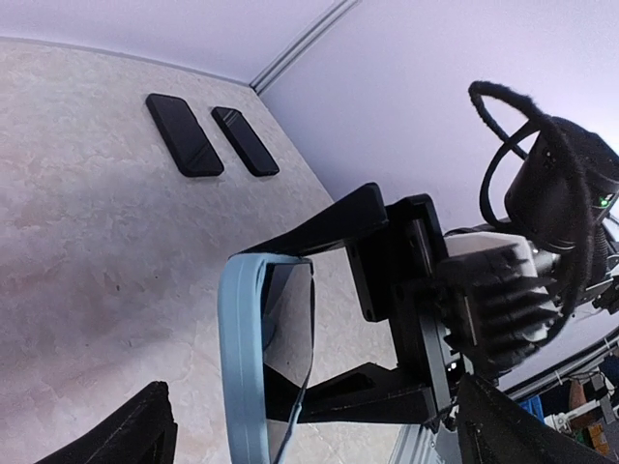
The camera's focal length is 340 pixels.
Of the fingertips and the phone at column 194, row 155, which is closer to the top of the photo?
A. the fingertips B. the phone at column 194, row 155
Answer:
B
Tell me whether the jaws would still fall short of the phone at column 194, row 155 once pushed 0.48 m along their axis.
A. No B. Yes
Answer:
A
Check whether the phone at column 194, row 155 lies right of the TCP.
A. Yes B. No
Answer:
B
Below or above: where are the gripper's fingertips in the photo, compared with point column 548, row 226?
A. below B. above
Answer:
A
